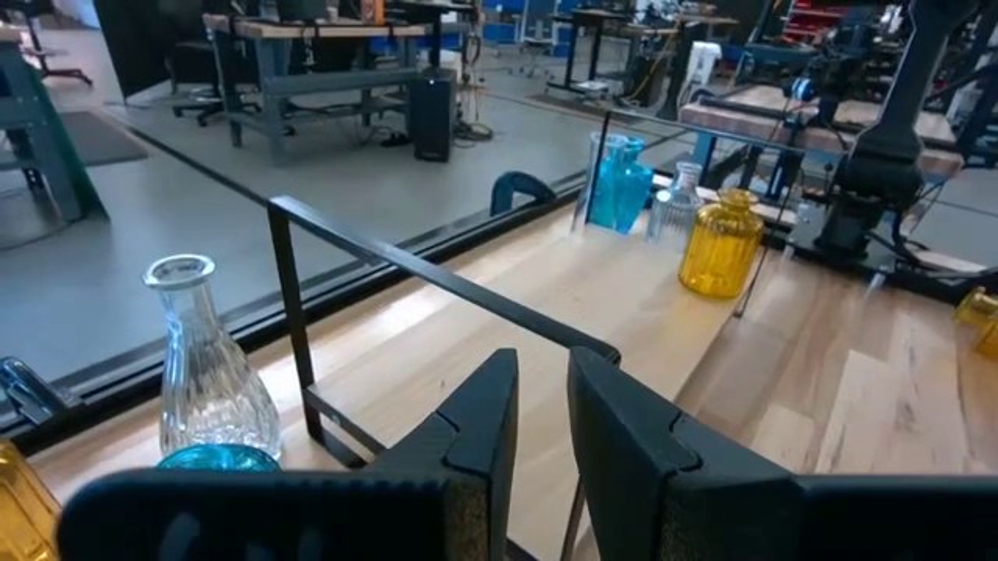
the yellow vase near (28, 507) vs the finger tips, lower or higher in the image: Lower.
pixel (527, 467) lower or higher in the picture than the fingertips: Lower.
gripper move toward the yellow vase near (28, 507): Left 9.0 inches, down 4.7 inches, forward 3.3 inches.
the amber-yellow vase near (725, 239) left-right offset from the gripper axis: Right 7.4 inches.
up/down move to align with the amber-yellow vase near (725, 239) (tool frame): Down 2.3 inches.
